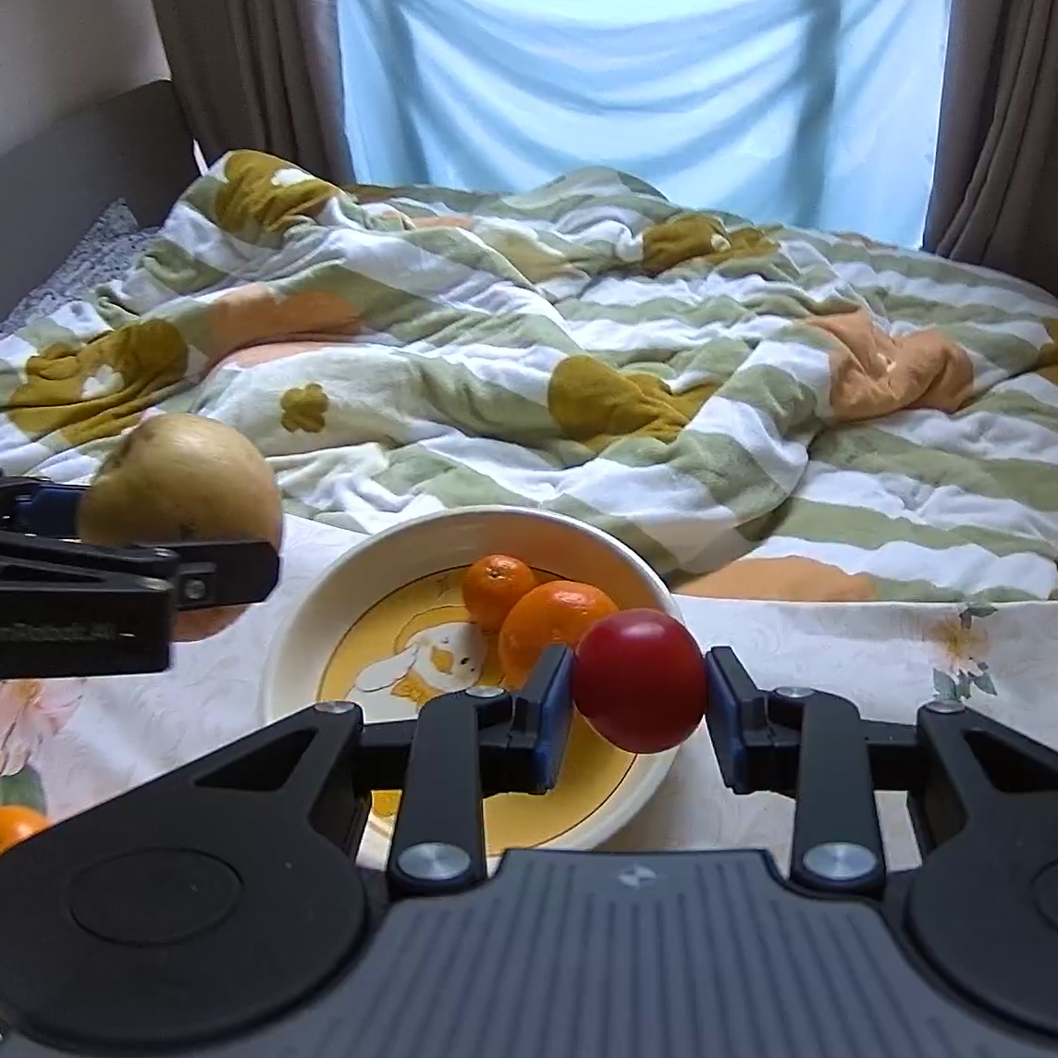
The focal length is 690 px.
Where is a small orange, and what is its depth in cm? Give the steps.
Position in the image: (555, 612)
Opposite edges: (499, 654), (596, 588)
Size in the image = √((596 − 499)² + (654 − 588)²) = 117 px
Real size ≈ 5.1 cm
Distance = focal length × real size ÷ size in the image = 690 × 5.1 ÷ 117 = 30.1 cm
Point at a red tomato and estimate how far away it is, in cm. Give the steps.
Position in the image: (636, 666)
Opposite edges: (639, 609), (639, 753)
Size in the image = 753 − 609 = 144 px
Real size ≈ 2.9 cm
Distance = focal length × real size ÷ size in the image = 690 × 2.9 ÷ 144 = 13.9 cm
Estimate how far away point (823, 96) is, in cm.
115.8
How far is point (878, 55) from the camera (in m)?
1.071
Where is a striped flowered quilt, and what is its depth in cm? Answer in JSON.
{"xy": [791, 415], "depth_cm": 69.8}
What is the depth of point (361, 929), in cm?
4.6
